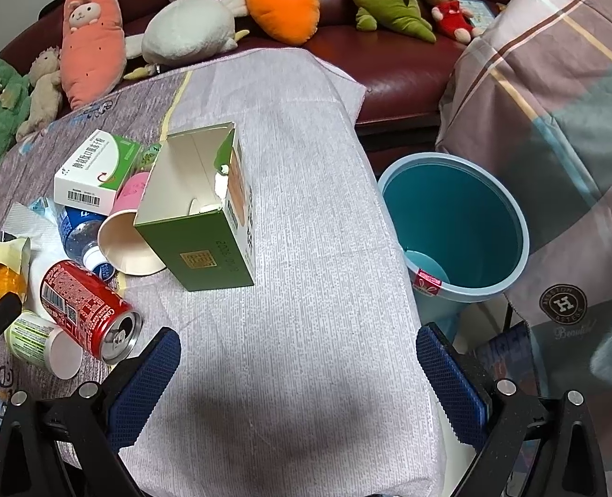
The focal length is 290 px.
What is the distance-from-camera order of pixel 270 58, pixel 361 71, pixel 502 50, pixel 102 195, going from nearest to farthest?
pixel 102 195, pixel 502 50, pixel 270 58, pixel 361 71

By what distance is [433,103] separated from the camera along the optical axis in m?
0.589

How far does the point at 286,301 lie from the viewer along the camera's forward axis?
0.227 metres

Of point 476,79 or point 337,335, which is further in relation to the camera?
point 476,79

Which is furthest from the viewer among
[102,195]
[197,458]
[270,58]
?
[270,58]

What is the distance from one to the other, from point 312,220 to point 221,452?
21.5cm

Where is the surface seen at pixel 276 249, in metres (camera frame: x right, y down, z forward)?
(-0.026, 0.001, 0.252)

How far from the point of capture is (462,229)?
0.466m

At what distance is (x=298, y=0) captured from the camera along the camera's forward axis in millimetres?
649

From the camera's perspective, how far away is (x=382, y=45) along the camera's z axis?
659mm

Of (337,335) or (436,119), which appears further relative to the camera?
(436,119)

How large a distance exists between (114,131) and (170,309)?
1.260ft

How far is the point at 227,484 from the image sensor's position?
0.499 ft

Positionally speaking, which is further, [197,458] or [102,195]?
[102,195]

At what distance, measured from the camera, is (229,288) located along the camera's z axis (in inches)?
9.22

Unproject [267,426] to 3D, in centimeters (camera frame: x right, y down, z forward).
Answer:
(-2.7, 12.8, 17.8)

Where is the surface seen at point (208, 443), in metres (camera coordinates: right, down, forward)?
(-0.072, 0.146, 0.170)

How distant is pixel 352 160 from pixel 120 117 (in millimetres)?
447

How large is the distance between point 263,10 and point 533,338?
3.504ft

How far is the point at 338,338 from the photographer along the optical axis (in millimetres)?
211

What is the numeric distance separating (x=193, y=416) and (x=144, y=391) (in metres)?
0.139

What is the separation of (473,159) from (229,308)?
1.549ft

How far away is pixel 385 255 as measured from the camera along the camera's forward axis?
9.70 inches
